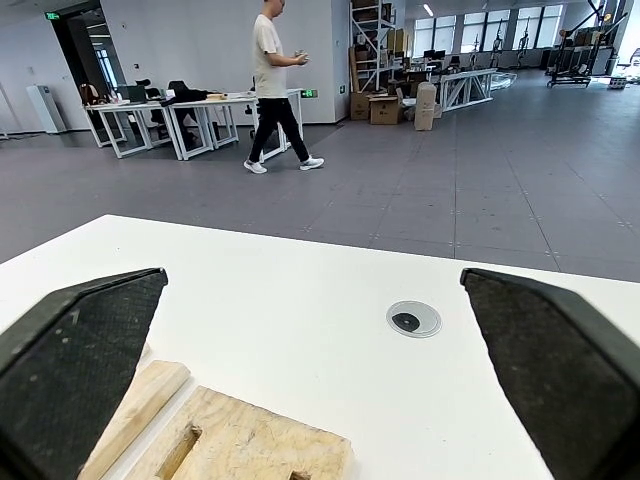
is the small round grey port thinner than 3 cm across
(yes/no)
No.
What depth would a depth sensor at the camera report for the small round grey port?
Around 33.9 cm.
